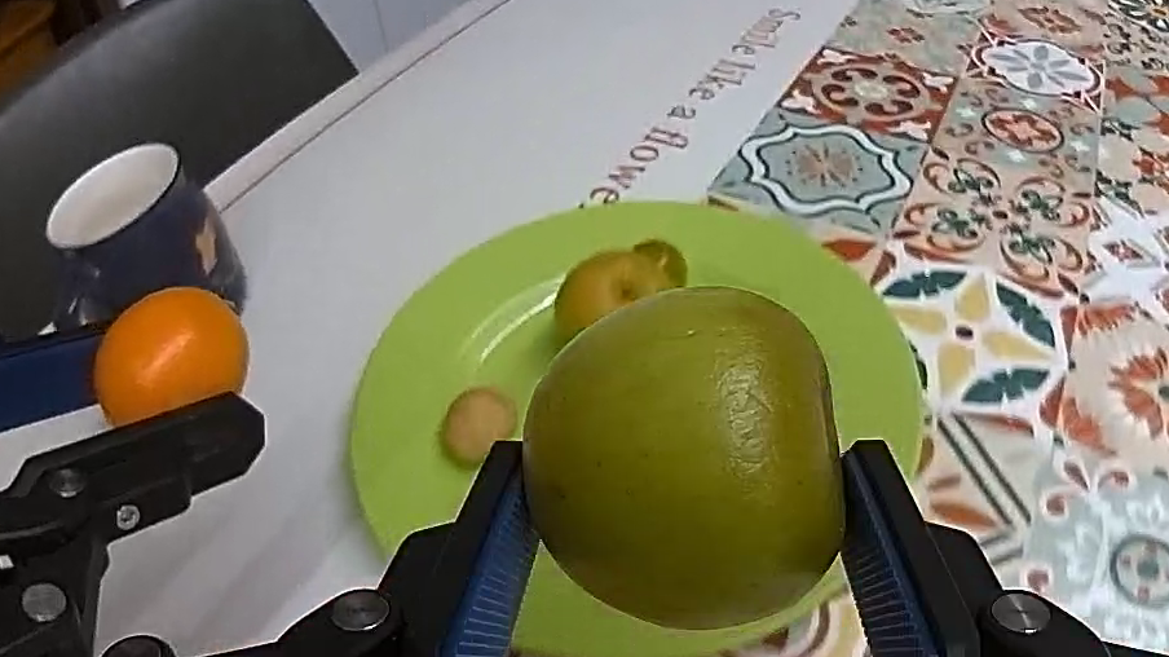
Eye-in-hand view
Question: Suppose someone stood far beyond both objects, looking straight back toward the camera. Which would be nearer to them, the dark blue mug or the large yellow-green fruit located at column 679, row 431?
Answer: the dark blue mug

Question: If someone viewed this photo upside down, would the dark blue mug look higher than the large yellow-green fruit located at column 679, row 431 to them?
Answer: no

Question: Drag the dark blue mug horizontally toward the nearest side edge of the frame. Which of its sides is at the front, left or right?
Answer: left

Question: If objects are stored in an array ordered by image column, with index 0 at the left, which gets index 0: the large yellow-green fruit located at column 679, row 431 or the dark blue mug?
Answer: the dark blue mug

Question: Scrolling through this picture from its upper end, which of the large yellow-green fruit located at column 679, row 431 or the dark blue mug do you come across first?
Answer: the dark blue mug

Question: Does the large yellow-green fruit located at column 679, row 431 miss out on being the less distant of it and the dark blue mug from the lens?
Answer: no

